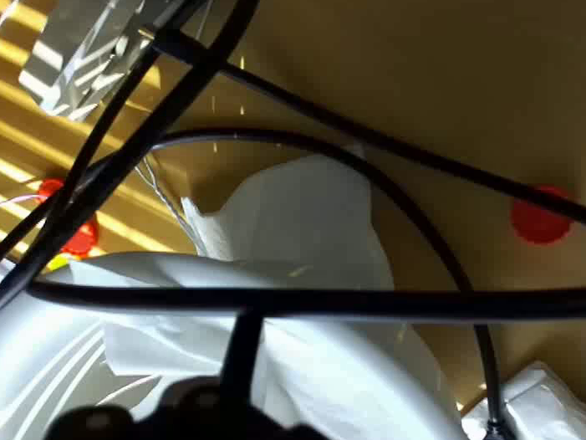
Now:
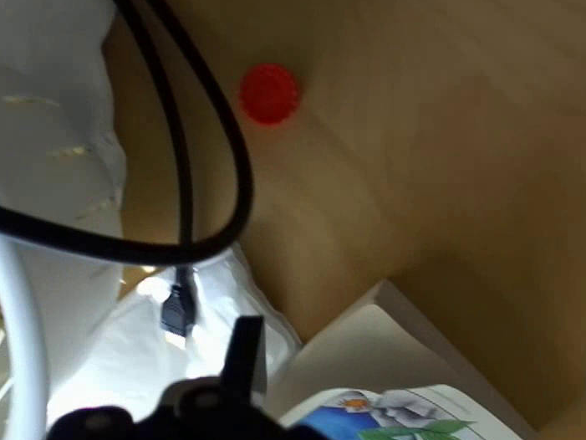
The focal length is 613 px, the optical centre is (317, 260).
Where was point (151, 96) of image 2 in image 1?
[422, 250]
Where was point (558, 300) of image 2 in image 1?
out of view
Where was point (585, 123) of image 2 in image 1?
out of view
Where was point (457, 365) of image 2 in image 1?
out of view
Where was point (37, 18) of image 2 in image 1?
[304, 217]
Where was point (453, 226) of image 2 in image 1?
out of view
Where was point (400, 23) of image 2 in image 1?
out of view
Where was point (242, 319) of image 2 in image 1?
moved
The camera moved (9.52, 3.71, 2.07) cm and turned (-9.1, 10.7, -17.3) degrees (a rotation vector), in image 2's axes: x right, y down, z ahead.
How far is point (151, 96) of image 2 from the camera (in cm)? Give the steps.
In image 1: (422, 250)
Lens distortion: small
Corrected for the turn = (422, 250) rotated by (9.1, -10.7, 17.3) degrees = (321, 168)
Disparity in x = 321 - 151 = 170 px
Pixels from centre = 321 - 317 = 4 px
Depth = (focal length × move right - pixels from centre × move ahead) / disparity = (613 × 9.52 - 4 × 2.07) / 170 = (5835.76 - 8.28) / 170 = 5827.48 / 170 = 34.3 cm
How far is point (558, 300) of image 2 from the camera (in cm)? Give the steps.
In image 1: out of view, so can't triangulate
Estimated depth ≈ 31.9 cm
